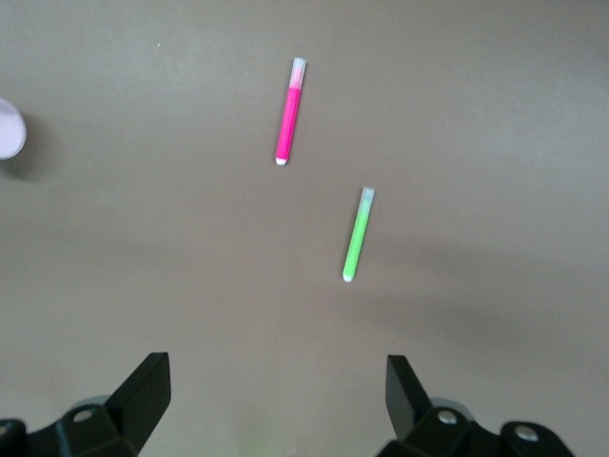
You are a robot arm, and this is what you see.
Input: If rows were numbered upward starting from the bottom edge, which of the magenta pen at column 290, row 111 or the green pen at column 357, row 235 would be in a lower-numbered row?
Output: the green pen
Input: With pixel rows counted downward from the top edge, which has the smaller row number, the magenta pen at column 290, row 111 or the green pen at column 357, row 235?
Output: the magenta pen
